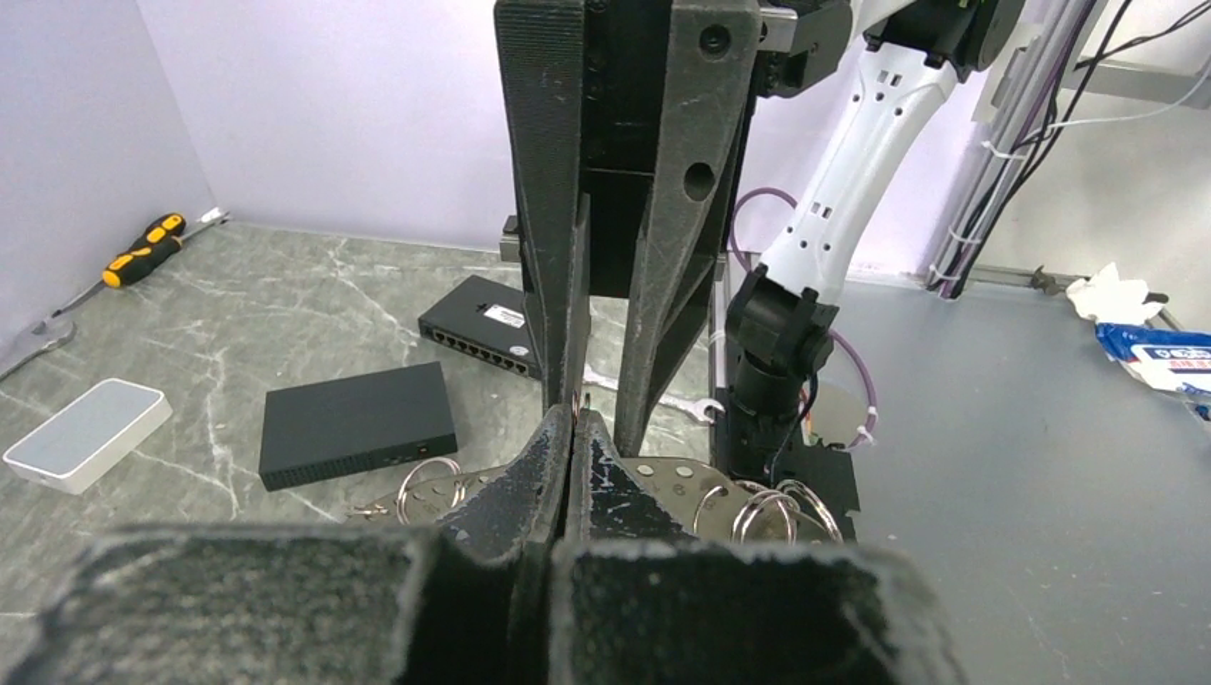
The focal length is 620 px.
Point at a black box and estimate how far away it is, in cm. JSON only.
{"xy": [367, 421], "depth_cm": 54.2}
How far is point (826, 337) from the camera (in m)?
0.499
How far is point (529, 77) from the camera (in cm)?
15.0
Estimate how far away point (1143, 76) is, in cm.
63.4
